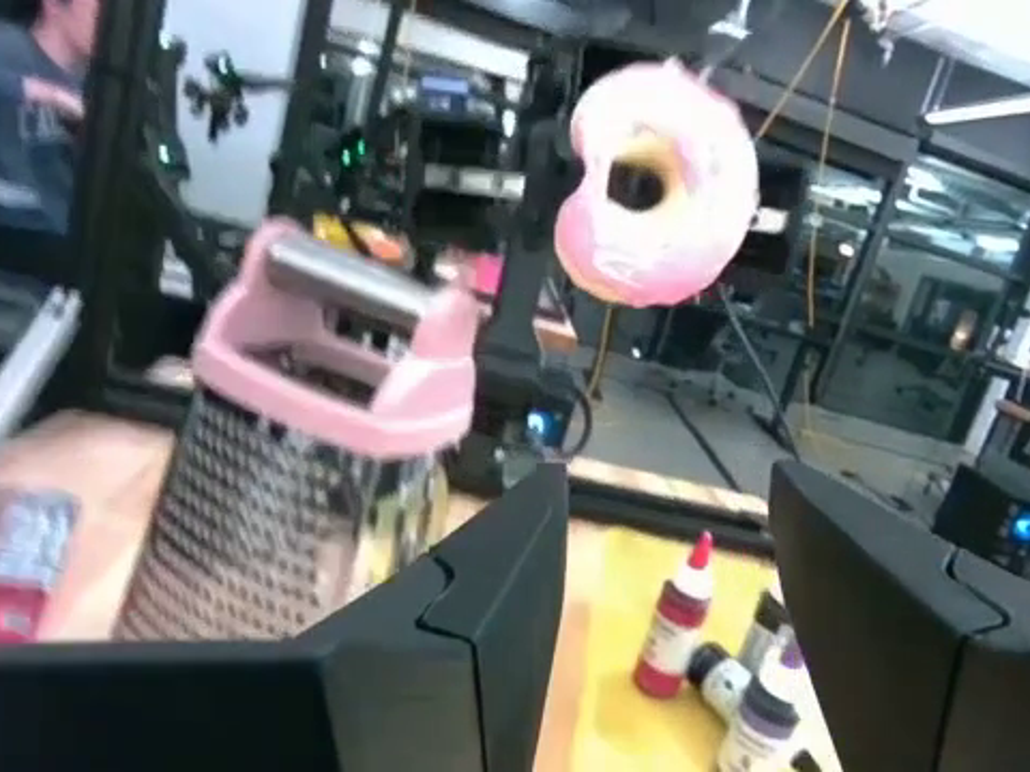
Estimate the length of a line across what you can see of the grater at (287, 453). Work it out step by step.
Actual span ≈ 11.6 cm
Edge pixels: (186, 425), (444, 497)
Span in the image = √((444 − 186)² + (497 − 425)²) = 268 px
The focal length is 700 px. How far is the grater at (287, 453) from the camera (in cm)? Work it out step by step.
Depth = focal length × actual span ÷ span in the image = 700 × 11.6 ÷ 268 = 30.3 cm
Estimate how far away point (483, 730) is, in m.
0.06
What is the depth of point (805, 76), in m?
4.47
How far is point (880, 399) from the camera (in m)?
5.29
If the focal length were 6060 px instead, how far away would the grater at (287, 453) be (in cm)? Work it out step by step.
Depth = focal length × actual span ÷ span in the image = 6060 × 11.6 ÷ 268 = 262.3 cm
